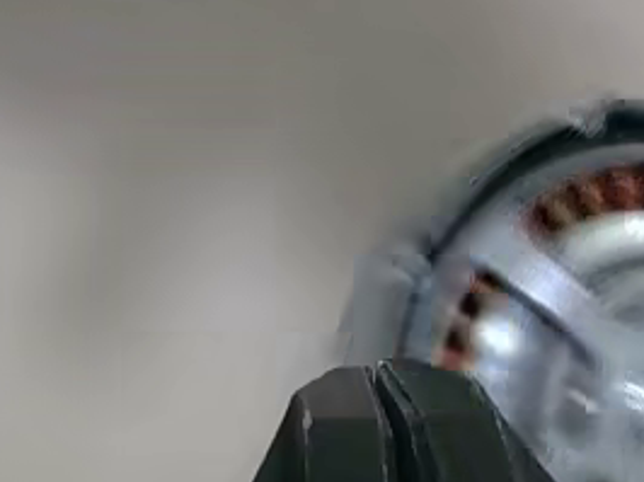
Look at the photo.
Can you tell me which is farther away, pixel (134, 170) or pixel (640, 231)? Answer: pixel (134, 170)
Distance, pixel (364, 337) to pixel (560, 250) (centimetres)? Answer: 3.1 cm
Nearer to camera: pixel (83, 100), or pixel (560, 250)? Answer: pixel (560, 250)
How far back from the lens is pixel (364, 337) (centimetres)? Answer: 14.1 cm
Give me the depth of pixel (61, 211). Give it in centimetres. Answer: 15.3 cm
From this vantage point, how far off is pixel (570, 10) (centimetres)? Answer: 17.4 cm
